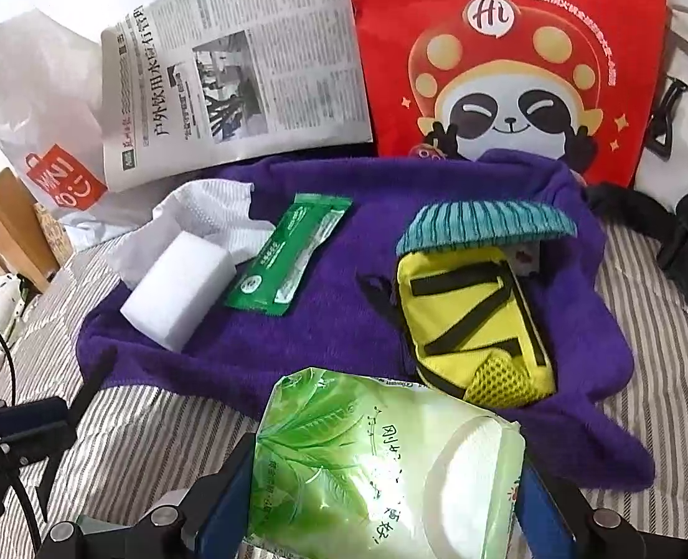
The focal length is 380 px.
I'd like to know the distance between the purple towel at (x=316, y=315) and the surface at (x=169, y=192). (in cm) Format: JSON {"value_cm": 28.4}
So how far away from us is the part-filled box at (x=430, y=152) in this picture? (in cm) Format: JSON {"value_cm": null}
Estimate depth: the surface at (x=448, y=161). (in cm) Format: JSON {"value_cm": 29.0}
